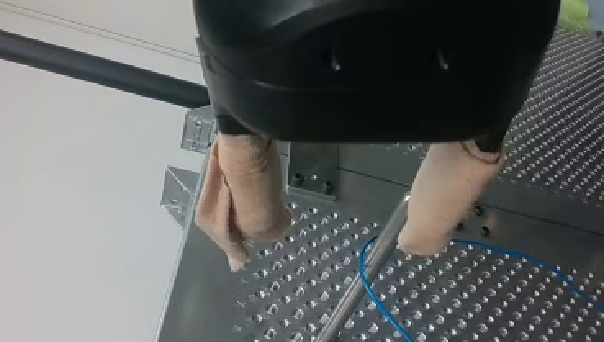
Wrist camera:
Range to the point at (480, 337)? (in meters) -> about 0.402 m
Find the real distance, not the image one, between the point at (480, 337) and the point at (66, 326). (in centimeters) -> about 31.0 cm
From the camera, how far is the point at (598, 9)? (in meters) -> about 1.217 m
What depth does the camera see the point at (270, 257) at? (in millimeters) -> about 401 mm
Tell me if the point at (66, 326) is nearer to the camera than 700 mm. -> yes
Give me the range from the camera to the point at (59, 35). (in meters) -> about 0.610 m
